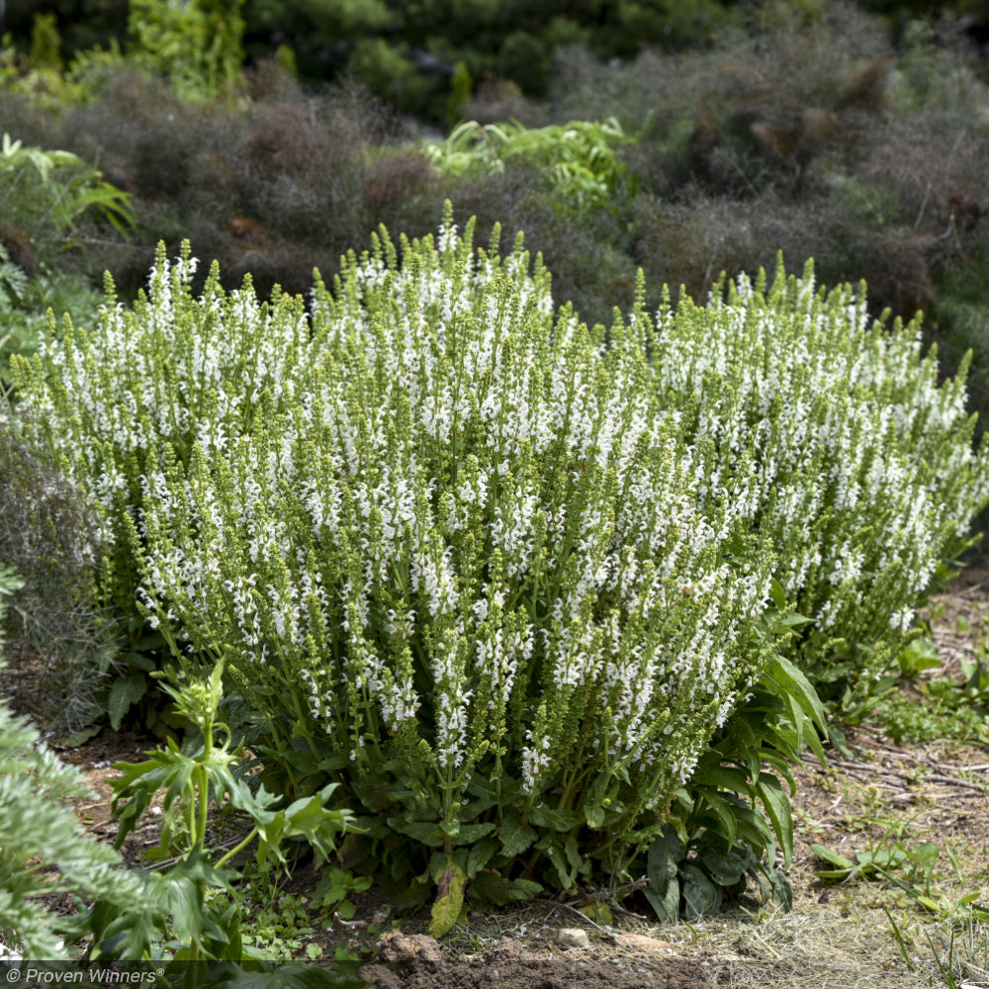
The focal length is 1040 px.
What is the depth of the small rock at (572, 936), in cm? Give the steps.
Opposite edges: (555, 938), (589, 938)
Real size ≈ 7.9 cm
Apparent size = 589 - 555 = 34 px
Depth = focal length × real size / apparent size = 1040 × 7.9 / 34 = 241.6 cm
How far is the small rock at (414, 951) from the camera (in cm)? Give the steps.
Opposite edges: (379, 947), (440, 950)
Real size ≈ 13.2 cm
Apparent size = √((440 - 379)² + (950 - 947)²) = 61 px
Depth = focal length × real size / apparent size = 1040 × 13.2 / 61 = 225.0 cm
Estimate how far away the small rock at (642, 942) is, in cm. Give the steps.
Opposite edges: (613, 939), (672, 948)
Real size ≈ 14.1 cm
Apparent size = √((672 - 613)² + (948 - 939)²) = 60 px
Depth = focal length × real size / apparent size = 1040 × 14.1 / 60 = 244.4 cm
